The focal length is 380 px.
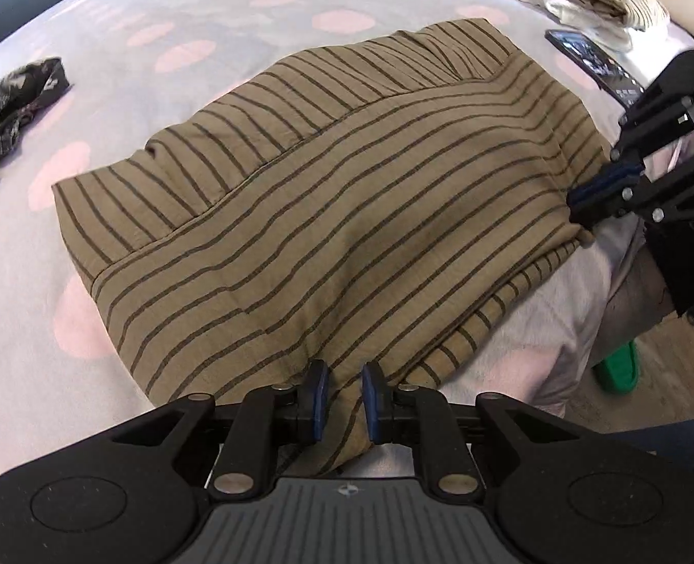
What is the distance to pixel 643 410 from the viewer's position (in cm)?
59.5

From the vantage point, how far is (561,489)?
0.167 feet

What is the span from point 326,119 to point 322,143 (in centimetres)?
1.9

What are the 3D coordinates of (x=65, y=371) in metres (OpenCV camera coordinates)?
(-0.158, 0.051, 0.167)

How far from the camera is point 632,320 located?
282 mm

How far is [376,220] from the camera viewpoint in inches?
6.73

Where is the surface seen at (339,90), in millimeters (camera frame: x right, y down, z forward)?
(-5, -113, 206)

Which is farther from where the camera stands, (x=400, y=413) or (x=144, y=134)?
(x=144, y=134)

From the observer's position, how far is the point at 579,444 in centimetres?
6.2

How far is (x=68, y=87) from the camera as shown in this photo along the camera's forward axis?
12.84 inches

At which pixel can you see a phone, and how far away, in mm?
(595, 67), 306 mm

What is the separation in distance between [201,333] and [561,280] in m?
0.194

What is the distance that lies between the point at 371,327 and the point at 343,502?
0.109m

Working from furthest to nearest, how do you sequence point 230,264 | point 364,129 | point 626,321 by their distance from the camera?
point 626,321 > point 364,129 > point 230,264

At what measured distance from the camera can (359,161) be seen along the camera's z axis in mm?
182

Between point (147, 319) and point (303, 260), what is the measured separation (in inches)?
2.80

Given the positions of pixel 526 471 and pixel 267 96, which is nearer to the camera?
pixel 526 471

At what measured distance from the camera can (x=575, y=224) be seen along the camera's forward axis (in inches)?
7.95

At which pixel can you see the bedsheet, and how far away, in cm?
(191, 16), 39.7 cm
